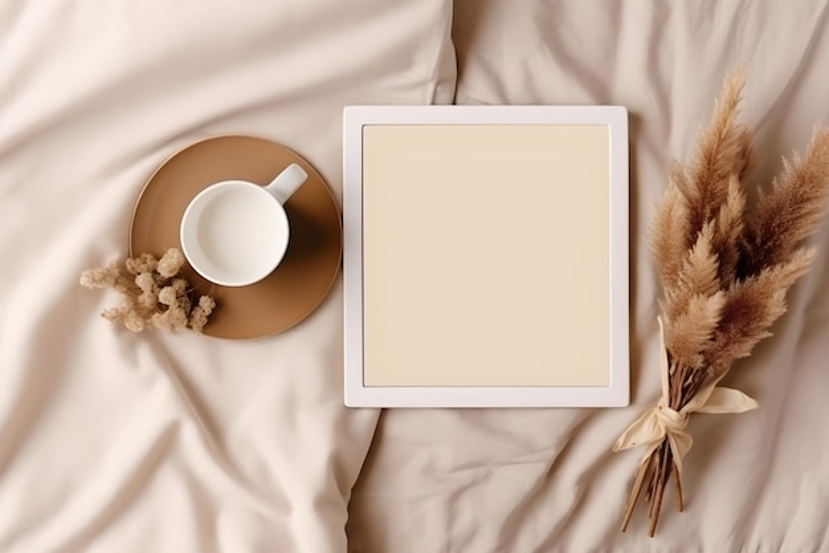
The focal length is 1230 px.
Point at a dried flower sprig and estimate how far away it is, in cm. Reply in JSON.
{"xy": [151, 293], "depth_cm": 93.2}
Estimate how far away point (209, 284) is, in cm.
95.3
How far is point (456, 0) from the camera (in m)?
0.975
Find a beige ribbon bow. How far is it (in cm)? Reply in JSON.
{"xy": [678, 419], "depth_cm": 93.4}
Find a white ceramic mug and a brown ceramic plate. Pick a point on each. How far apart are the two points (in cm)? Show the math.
White ceramic mug: at (239, 228), depth ≈ 93.3 cm
Brown ceramic plate: at (302, 248), depth ≈ 95.3 cm
Offset in the image plane ≈ 4.9 cm
Depth offset = 95.3 - 93.3 = 2.0 cm
Distance = sqrt(offset in the image plane^2 + depth offset^2) = sqrt(4.9^2 + 2.0^2) = 5.3 cm
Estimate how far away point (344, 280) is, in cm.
95.4
